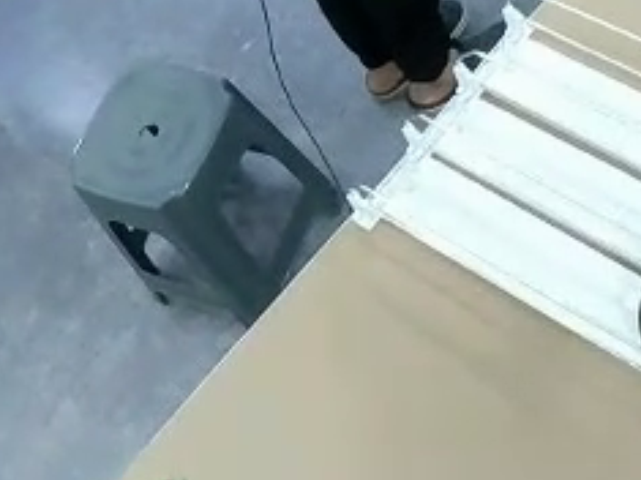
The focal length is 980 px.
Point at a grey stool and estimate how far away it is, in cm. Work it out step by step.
Location: (195, 170)
Edges: (161, 237), (256, 107)
Apparent size = √((256 - 161)² + (237 - 107)²) = 161 px
True size ≈ 27.1 cm
Depth = focal length · true size / apparent size = 980 · 27.1 / 161 = 165.0 cm
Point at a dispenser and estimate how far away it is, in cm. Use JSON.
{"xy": [525, 143], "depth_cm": 84.1}
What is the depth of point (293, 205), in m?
1.904
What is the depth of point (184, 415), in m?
0.785
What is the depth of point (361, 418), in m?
0.755
